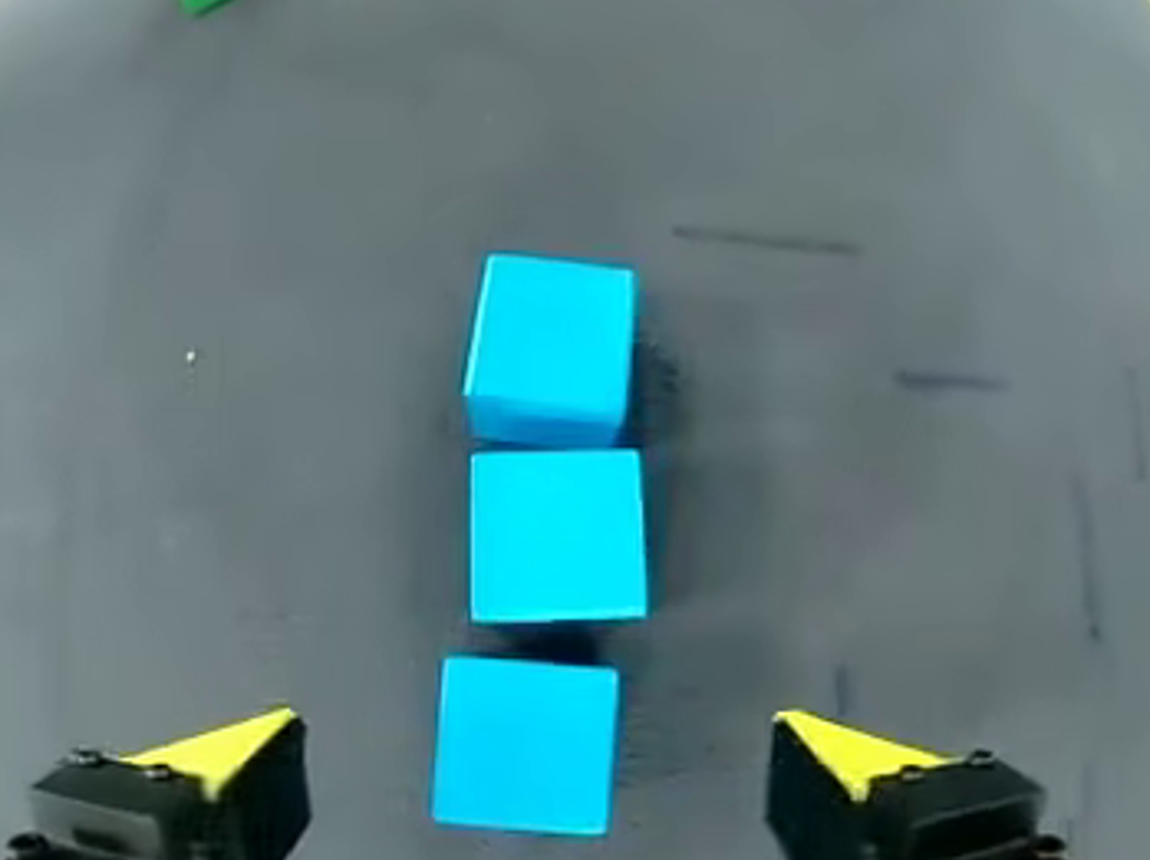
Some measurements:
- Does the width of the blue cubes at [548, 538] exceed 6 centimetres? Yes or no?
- No
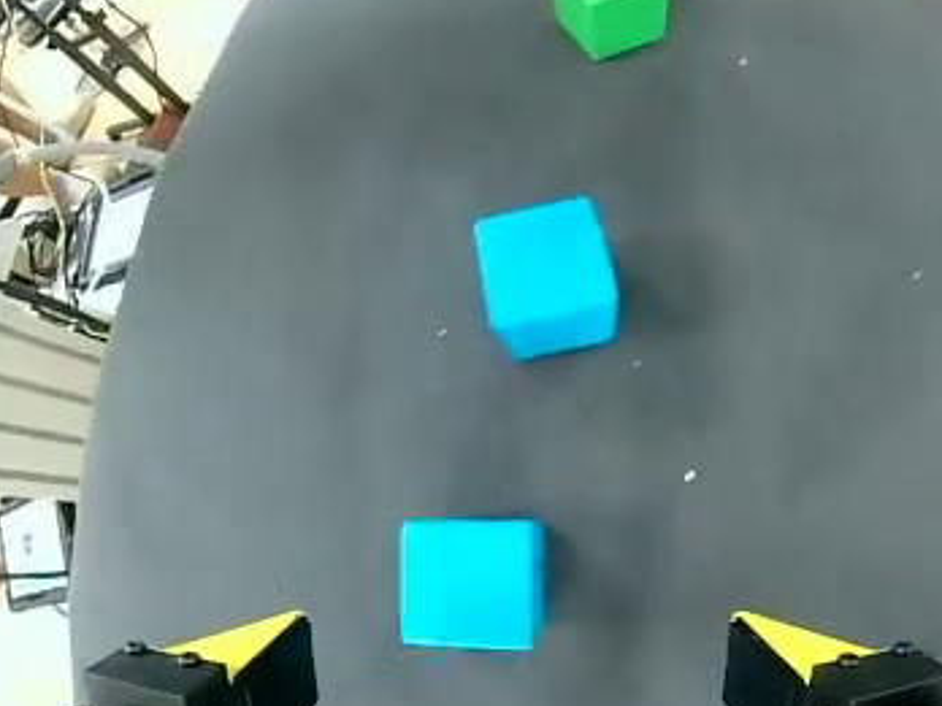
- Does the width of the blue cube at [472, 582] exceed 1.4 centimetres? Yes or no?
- Yes
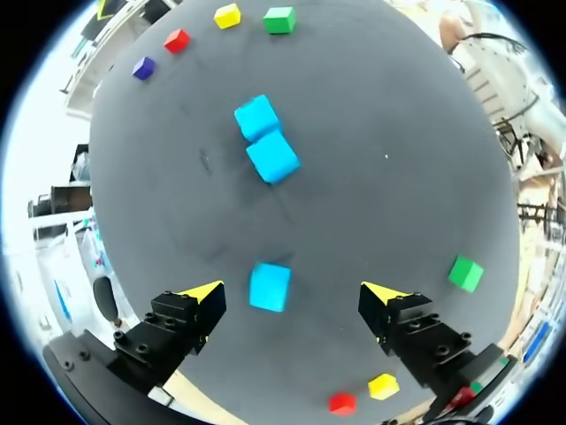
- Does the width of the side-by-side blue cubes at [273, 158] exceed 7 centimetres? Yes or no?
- No
